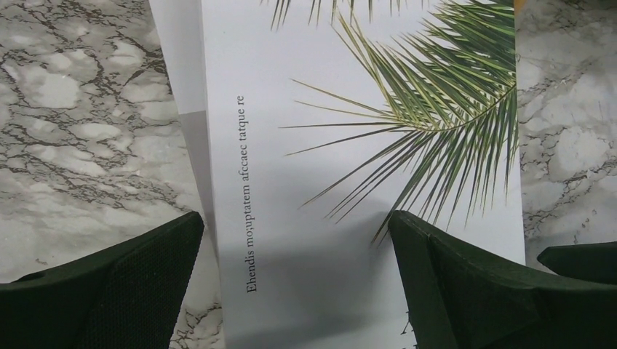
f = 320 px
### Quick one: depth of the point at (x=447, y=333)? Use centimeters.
Estimated at 9 cm.

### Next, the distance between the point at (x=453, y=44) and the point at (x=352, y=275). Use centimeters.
Roughly 13 cm.

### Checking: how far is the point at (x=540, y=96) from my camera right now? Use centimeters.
29 cm.

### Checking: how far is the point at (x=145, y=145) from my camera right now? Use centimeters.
20 cm, roughly.

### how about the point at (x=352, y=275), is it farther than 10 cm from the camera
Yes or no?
yes

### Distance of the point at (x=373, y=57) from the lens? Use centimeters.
Depth: 15 cm.

